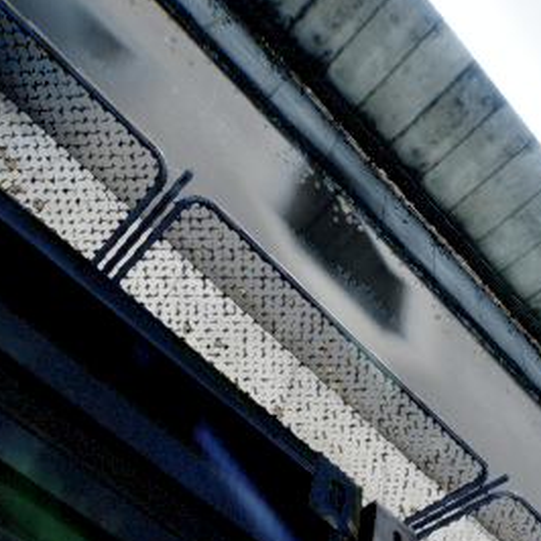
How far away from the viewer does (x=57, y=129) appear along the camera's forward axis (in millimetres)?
8877

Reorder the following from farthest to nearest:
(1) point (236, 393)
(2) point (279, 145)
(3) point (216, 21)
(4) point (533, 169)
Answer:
(4) point (533, 169), (3) point (216, 21), (2) point (279, 145), (1) point (236, 393)

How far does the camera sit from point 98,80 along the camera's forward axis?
10.5 metres

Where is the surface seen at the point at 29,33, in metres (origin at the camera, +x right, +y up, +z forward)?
(-1.55, 1.47, 4.77)

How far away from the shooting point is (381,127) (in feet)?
58.9

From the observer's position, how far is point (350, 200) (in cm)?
1563

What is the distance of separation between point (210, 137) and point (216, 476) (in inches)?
415

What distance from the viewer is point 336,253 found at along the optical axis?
12959 mm

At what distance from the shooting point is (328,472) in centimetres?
229

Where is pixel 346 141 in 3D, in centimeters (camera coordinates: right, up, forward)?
(204, 315, 1779)

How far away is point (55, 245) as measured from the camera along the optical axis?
6.90 ft

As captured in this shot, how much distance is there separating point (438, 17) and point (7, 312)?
16605mm

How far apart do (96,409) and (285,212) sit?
34.9 feet

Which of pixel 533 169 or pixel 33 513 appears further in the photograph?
pixel 533 169

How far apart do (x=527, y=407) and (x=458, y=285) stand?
3646 millimetres

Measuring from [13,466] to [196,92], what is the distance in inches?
471

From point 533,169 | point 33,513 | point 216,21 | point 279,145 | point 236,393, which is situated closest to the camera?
point 33,513

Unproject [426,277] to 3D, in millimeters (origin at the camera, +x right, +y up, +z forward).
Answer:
(3863, -262, 16087)

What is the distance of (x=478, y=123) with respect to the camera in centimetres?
1741

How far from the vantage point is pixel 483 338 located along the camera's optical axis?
1642cm

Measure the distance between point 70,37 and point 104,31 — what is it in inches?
45.6

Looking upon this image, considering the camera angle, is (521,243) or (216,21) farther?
(521,243)

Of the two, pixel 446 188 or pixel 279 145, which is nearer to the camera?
pixel 279 145
